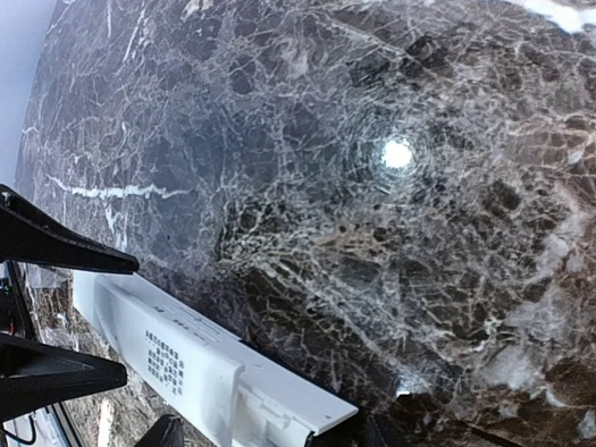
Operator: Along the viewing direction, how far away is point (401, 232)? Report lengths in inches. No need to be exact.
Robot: 4 inches
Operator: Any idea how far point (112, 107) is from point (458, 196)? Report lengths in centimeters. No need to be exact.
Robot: 22 centimeters
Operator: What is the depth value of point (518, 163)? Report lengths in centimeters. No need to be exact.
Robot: 8 centimeters
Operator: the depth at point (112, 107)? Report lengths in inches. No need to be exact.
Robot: 9 inches
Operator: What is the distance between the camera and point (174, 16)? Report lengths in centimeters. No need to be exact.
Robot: 18 centimeters
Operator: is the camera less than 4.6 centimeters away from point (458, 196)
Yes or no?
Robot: no
